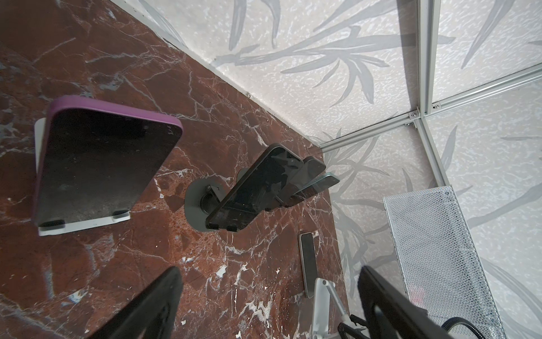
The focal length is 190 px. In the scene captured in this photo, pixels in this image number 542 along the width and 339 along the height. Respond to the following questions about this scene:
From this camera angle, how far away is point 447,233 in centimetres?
55.4

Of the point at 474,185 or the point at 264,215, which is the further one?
the point at 474,185

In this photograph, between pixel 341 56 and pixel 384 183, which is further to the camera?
pixel 384 183

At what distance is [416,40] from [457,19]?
0.086 m

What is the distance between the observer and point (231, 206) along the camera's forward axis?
0.835 ft

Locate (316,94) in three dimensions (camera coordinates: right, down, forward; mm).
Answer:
(142, -210, 576)

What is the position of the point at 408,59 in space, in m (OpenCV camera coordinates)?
(0.354, -0.262, 0.487)

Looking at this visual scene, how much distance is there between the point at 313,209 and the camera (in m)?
0.640

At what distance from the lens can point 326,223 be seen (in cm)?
70.4

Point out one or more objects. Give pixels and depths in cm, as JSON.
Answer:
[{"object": "purple-cased phone", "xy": [96, 164], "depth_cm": 13.5}]

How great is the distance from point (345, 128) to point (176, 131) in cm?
75.2

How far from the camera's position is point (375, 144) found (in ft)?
2.544

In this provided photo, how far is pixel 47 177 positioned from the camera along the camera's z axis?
4.90 inches

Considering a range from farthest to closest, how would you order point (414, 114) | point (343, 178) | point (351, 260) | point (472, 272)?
point (343, 178) > point (351, 260) > point (414, 114) > point (472, 272)

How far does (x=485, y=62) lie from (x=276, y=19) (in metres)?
0.591

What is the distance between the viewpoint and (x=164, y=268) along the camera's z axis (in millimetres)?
248

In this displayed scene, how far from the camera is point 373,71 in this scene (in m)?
0.515

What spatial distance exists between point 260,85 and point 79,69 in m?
0.366
